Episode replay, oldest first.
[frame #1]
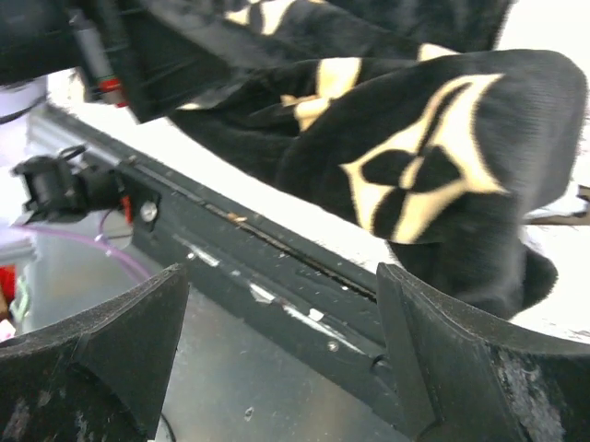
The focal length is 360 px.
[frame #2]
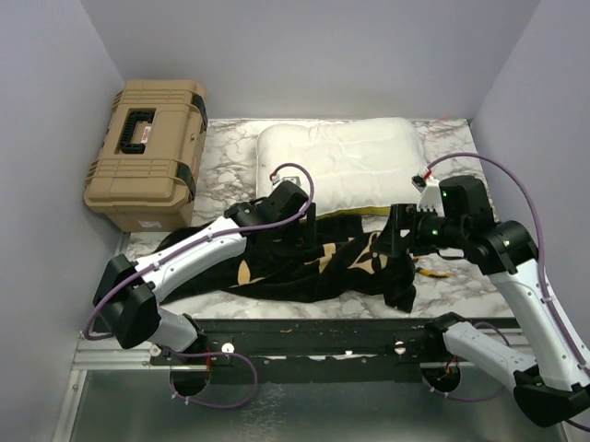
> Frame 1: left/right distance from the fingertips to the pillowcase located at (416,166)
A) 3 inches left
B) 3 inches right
B) 3 inches right
